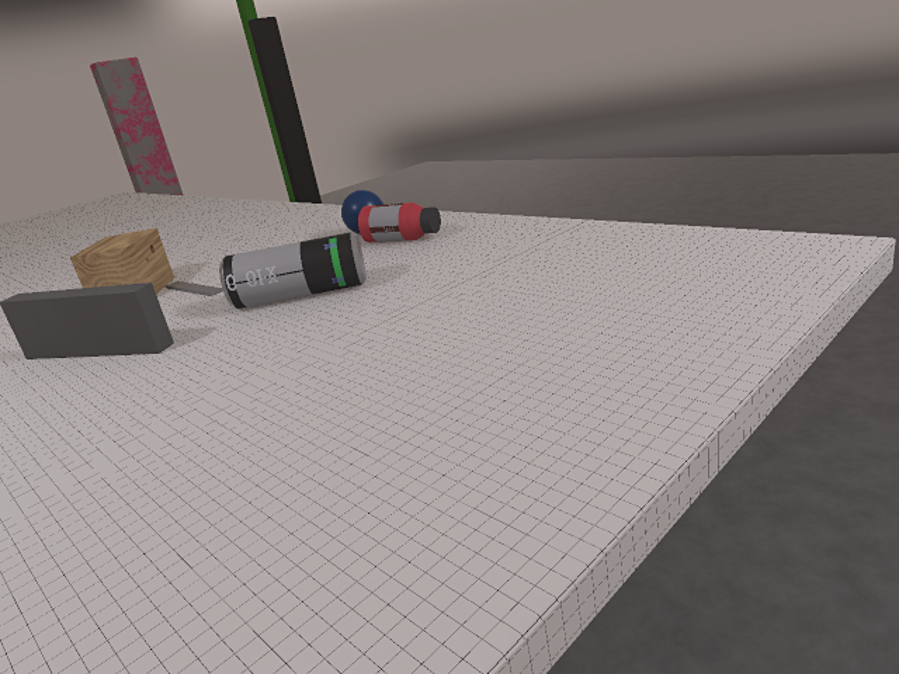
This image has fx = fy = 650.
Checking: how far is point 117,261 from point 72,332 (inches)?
5.8 in

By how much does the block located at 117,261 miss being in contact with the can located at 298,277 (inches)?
5.2 in

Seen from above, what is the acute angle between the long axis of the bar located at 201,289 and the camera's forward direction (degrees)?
47°

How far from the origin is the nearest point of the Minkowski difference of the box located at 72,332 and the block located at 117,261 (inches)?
4.1 in

